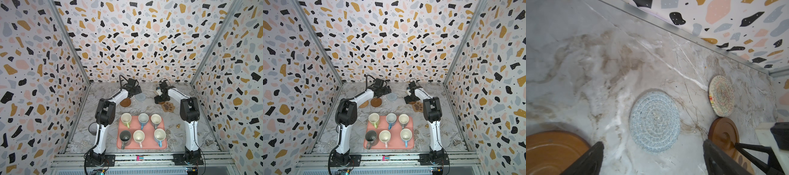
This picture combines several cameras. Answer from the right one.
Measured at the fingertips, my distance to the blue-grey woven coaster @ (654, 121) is 0.097 meters.
